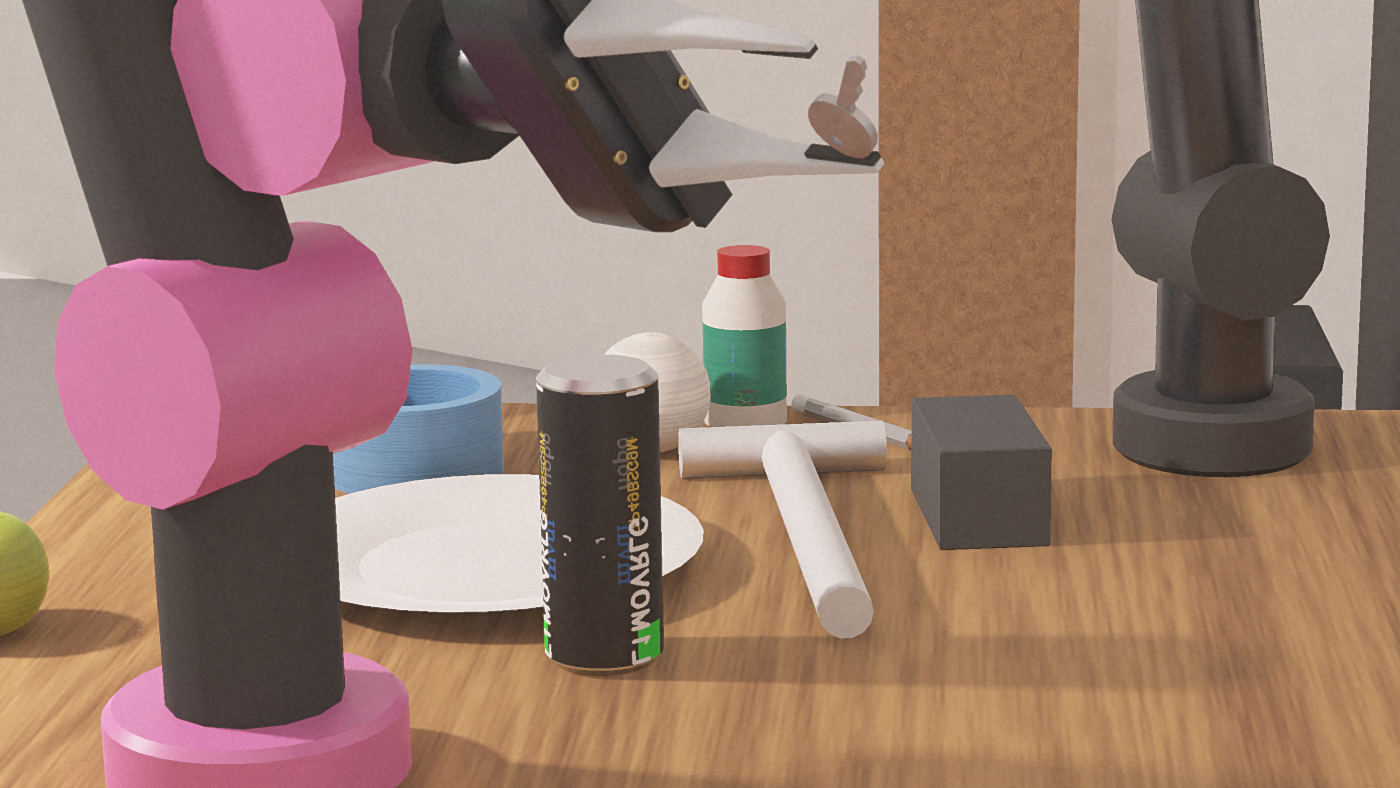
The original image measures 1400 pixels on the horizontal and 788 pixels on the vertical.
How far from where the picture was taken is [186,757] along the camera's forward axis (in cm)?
108.6

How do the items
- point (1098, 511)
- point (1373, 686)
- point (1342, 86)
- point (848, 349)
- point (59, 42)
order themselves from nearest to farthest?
point (59, 42), point (1373, 686), point (1098, 511), point (1342, 86), point (848, 349)

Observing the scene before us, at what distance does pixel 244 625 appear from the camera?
3.593 ft

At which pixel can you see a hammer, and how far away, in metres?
(801, 497), 1.418 metres

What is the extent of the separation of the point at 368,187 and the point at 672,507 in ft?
13.828

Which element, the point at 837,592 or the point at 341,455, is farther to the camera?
the point at 341,455

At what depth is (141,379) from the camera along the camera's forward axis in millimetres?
1063

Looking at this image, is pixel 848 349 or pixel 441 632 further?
pixel 848 349

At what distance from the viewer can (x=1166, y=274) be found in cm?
152.7

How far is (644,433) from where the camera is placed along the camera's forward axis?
123.0 centimetres

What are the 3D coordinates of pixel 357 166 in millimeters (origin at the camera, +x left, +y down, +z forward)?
(126, -84, 1051)

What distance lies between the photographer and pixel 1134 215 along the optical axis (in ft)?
5.065

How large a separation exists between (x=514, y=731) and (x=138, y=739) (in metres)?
0.167

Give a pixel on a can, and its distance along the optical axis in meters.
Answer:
[600,513], 1.229 meters

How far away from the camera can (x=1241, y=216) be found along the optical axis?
1.491 meters

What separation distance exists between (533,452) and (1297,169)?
298.7 centimetres

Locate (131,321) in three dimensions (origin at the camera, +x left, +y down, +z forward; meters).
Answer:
(0.211, -0.027, 1.059)

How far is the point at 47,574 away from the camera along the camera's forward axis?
1.311 metres

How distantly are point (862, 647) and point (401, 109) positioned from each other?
0.387m
